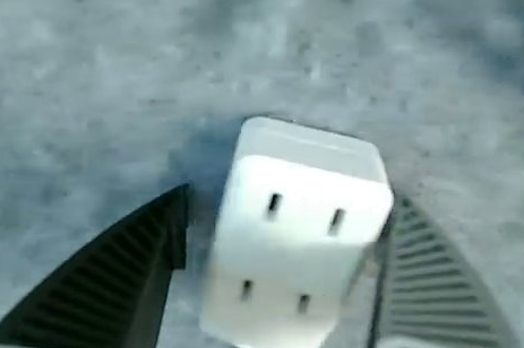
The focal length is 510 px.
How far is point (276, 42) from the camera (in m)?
0.127
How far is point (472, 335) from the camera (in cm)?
8.3
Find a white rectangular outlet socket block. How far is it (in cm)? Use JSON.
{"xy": [308, 194], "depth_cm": 12.1}
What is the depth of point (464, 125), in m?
0.135
